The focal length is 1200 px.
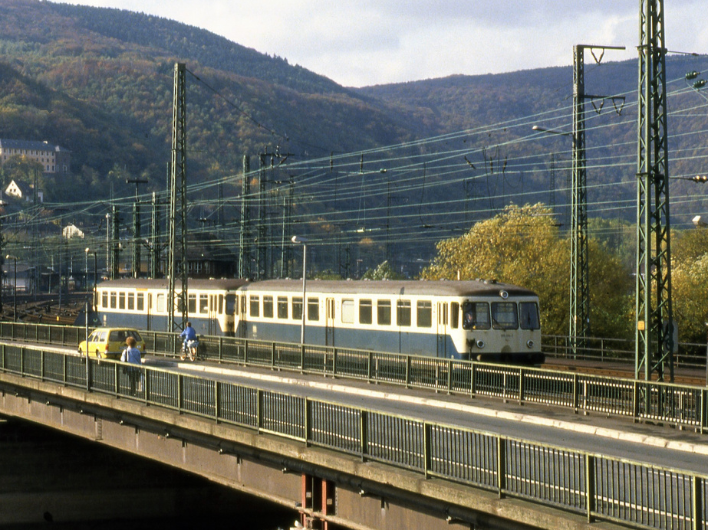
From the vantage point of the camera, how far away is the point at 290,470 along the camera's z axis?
2099 cm

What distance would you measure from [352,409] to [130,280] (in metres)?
38.3

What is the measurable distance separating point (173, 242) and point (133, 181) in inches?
981

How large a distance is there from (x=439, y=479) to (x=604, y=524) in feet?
10.7

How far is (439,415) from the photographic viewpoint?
81.5ft

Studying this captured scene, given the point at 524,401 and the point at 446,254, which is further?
the point at 446,254

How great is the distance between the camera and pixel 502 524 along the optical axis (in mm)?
15800

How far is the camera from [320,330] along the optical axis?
137 feet

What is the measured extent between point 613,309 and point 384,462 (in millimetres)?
45252

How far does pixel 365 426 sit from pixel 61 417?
617 inches

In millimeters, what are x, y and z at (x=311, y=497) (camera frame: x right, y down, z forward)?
(-733, 3947, 20423)

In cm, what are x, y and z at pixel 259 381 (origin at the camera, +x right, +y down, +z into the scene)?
(-263, 323, 3338)

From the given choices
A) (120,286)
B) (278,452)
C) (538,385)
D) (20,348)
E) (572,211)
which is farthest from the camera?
(120,286)

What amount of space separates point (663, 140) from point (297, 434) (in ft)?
37.6

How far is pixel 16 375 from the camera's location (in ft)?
111

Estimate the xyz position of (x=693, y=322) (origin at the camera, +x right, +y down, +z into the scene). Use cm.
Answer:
(1541, 263, 5584)

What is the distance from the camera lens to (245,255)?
6805 centimetres

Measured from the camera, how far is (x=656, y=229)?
26402 millimetres

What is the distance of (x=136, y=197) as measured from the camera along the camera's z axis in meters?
66.0

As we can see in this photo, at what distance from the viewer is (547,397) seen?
2617 centimetres

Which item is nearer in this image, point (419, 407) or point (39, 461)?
point (419, 407)

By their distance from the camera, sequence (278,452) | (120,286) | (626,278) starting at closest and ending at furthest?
(278,452) < (120,286) < (626,278)
